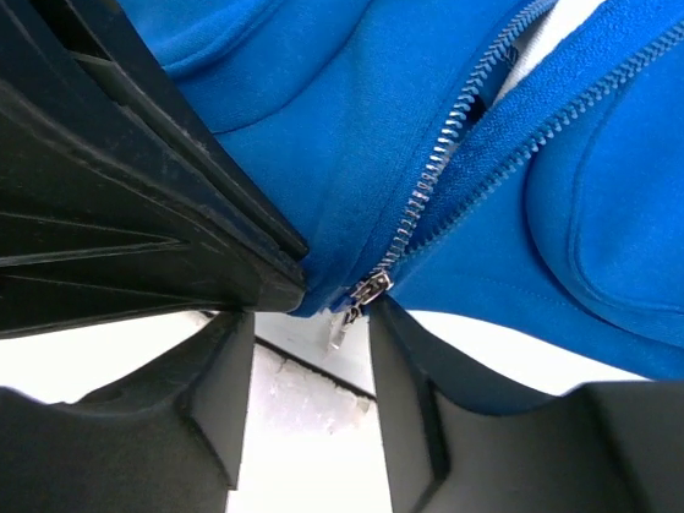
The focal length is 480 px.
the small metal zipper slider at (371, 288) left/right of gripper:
right
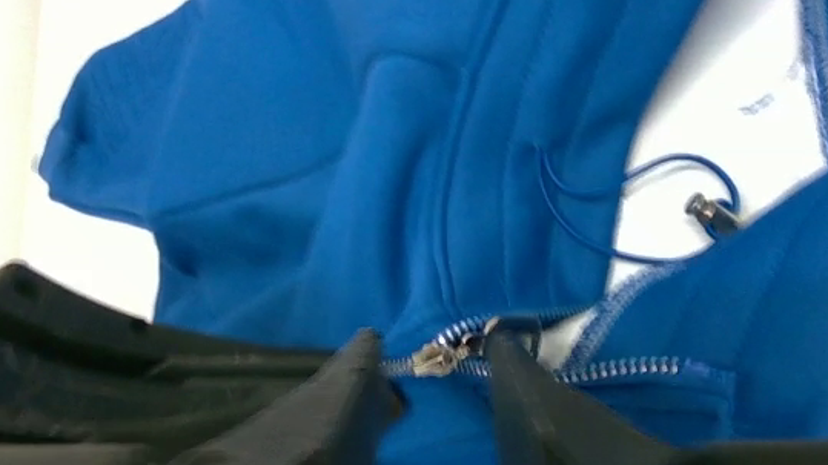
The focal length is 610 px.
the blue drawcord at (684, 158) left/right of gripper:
right
